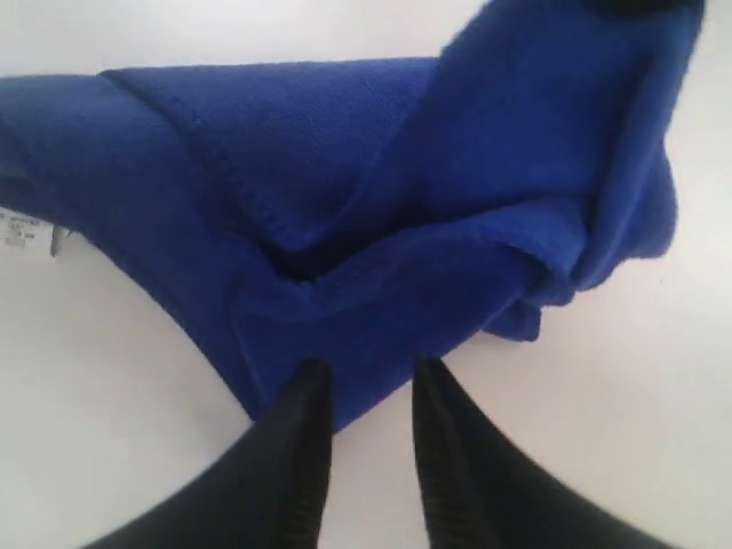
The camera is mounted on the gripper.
(1) Output the position of the small white tag minus the position of the fingertips, along camera axes x forward, y right, z down, in m.
Solution: (0.078, -0.118, -0.037)
